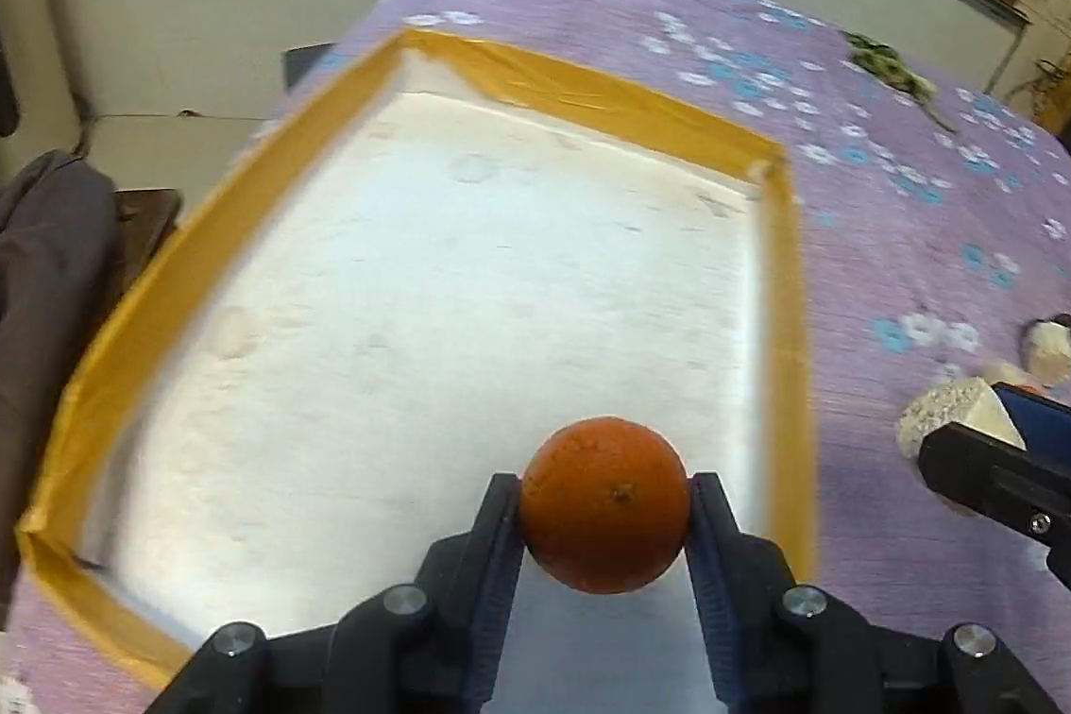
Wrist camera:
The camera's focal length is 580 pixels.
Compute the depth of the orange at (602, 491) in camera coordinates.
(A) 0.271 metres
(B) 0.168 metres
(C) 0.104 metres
C

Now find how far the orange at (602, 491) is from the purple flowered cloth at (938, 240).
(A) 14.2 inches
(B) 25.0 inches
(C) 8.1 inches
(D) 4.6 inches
A

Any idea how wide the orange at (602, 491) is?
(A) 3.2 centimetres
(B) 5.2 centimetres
A

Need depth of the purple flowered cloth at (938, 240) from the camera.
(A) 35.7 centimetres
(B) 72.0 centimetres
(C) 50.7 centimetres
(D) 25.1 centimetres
A

